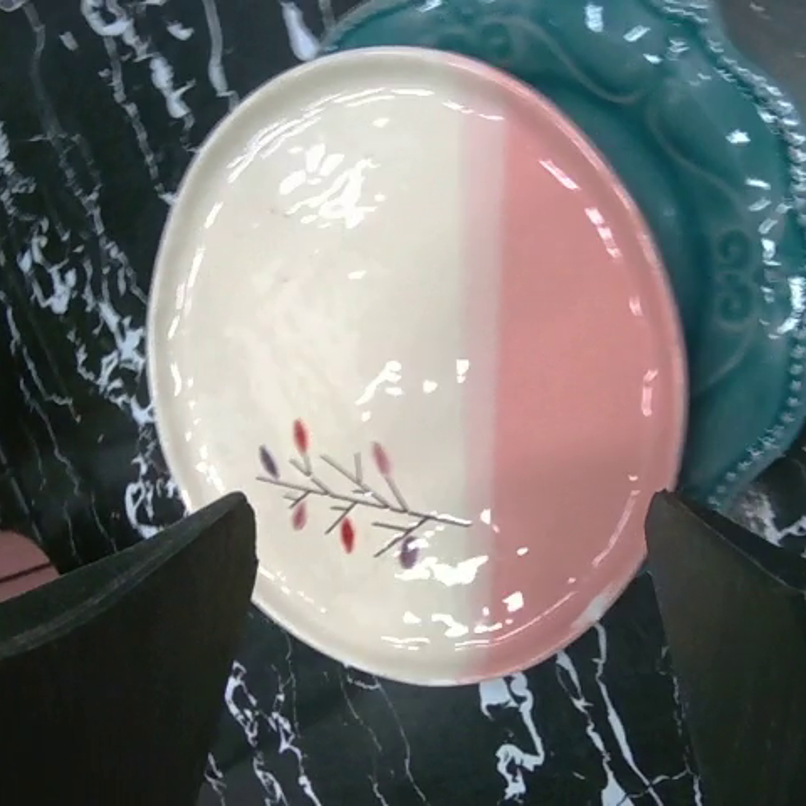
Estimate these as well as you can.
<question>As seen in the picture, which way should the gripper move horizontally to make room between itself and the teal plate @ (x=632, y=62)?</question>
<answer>left</answer>
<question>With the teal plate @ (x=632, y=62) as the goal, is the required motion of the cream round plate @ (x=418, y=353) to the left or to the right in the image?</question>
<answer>right</answer>
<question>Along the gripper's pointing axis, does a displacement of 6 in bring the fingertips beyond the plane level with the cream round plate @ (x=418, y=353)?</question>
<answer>Yes.</answer>
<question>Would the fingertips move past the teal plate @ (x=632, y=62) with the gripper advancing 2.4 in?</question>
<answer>No.</answer>
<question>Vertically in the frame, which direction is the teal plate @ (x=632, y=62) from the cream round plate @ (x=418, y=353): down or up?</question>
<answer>up</answer>
